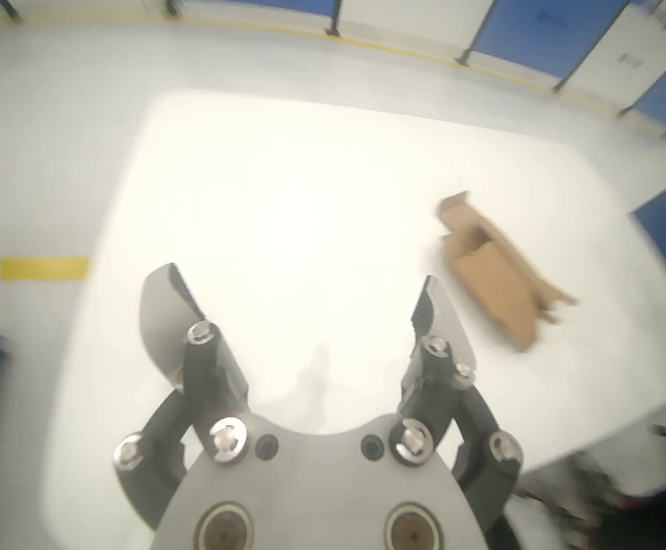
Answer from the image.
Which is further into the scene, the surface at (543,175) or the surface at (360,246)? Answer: The surface at (543,175).
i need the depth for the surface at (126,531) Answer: Roughly 157 mm.
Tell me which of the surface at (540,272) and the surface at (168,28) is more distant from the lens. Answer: The surface at (168,28).
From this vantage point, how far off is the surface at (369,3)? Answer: Roughly 2136 mm.
